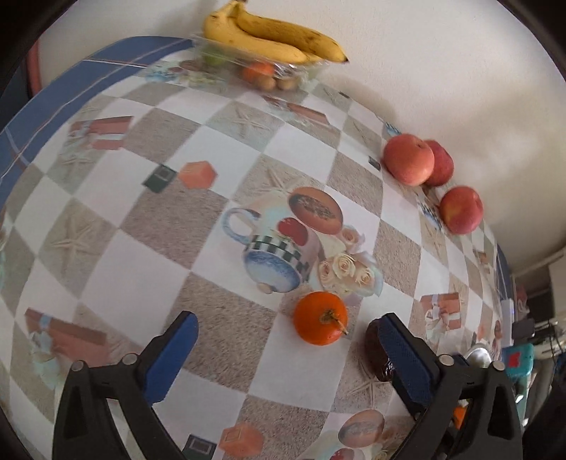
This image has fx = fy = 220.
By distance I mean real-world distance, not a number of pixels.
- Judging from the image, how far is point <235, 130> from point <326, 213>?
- About 4.7 inches.
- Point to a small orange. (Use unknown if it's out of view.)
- <320, 317>
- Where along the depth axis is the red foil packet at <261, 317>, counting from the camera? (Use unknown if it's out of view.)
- unknown
